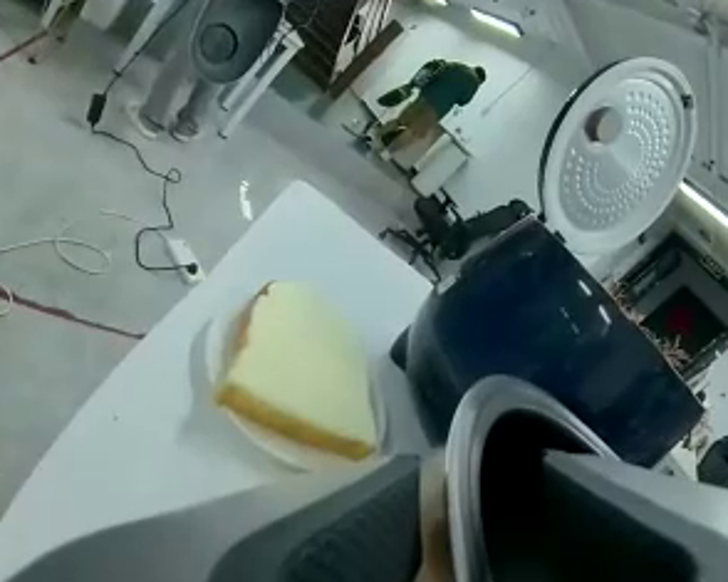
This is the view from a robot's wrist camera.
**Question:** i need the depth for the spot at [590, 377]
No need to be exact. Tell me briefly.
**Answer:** The depth of the spot at [590, 377] is 238mm.

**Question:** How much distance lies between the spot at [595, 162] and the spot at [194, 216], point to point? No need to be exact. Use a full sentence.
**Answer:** Between the spot at [595, 162] and the spot at [194, 216], the distance is 1636mm.

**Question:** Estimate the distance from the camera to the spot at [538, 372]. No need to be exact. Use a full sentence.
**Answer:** The camera sees the spot at [538, 372] at a depth of 253mm.

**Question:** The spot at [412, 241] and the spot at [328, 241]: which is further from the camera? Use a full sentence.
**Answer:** Of the spot at [412, 241] and the spot at [328, 241], the more distant from the viewpoint is the spot at [412, 241].

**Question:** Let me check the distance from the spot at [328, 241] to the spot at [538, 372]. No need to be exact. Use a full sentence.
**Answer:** Measured in 3D, the distance from the spot at [328, 241] to the spot at [538, 372] is 334mm.

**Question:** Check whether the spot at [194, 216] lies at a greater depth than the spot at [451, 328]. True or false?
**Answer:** True.

